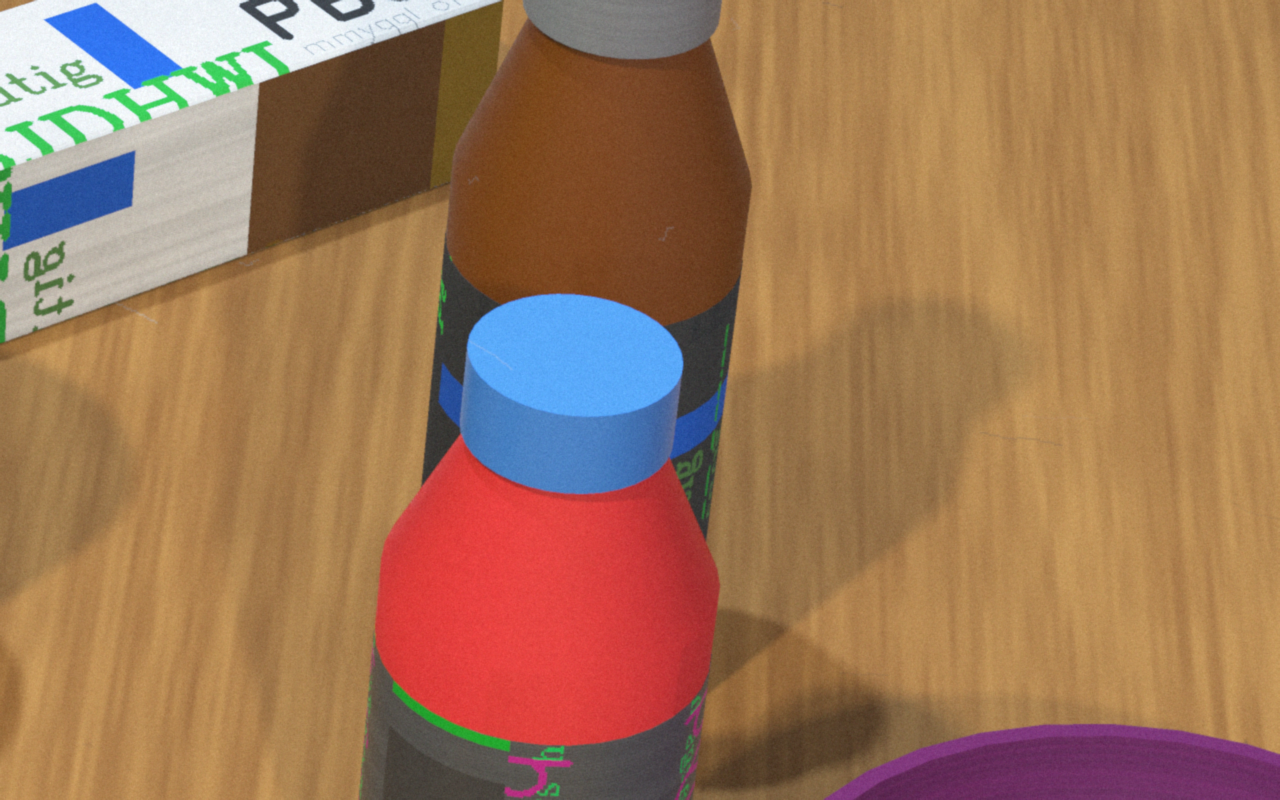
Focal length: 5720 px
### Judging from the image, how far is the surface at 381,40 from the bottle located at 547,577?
25.0cm.

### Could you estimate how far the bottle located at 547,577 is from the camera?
79.0cm.

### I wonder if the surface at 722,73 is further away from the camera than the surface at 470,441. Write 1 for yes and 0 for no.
1

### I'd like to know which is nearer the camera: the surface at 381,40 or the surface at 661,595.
The surface at 661,595.

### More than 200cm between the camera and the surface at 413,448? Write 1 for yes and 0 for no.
0

